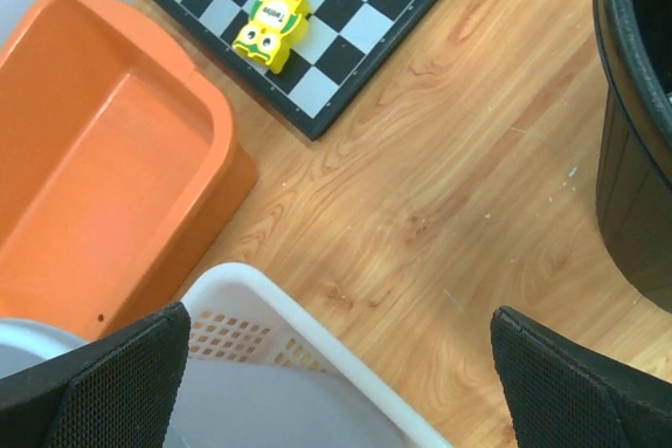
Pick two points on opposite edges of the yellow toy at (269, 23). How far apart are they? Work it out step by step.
Real size ~ 5.2 cm
Opposite edges: (250, 12), (299, 40)
Size in the image = sqrt((299 - 250)**2 + (40 - 12)**2) = 56 px
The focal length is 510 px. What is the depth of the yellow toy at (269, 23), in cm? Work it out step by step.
Depth = focal length * real size / size in the image = 510 * 5.2 / 56 = 47.4 cm
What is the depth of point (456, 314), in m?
0.39
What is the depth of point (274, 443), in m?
0.23
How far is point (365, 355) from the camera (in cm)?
41.4
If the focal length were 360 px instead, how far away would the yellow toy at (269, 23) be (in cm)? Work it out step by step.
Depth = focal length * real size / size in the image = 360 * 5.2 / 56 = 33.4 cm
